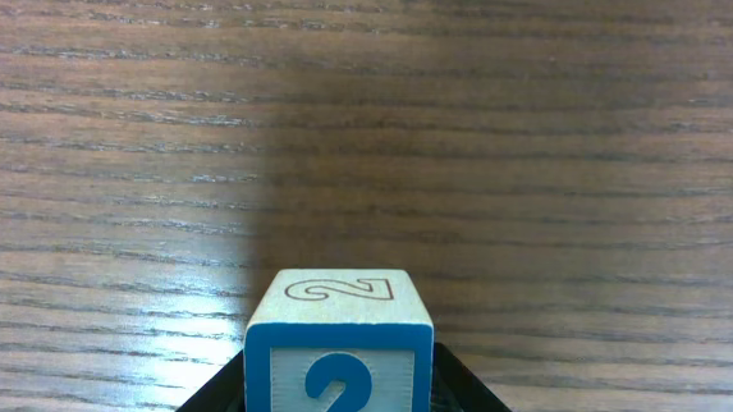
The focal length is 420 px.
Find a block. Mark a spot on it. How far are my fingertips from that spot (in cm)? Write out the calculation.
Where the fingertips would meet: pixel (338, 365), depth ≈ 9.5 cm
Block: pixel (340, 325), depth ≈ 6.9 cm
Ahead = object depth − fingertip depth = 6.9 − 9.5 = -2.6 cm
Right of the fingertips ≈ 0.1 cm
Down from the fingertips ≈ -1.6 cm
Total distance = √(ahead² + right² + down²) = √((-2.6)² + 0.1² + (-1.6)²) = 3.1 cm
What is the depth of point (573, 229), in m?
0.09
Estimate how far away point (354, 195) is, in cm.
9.3
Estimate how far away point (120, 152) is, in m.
0.09
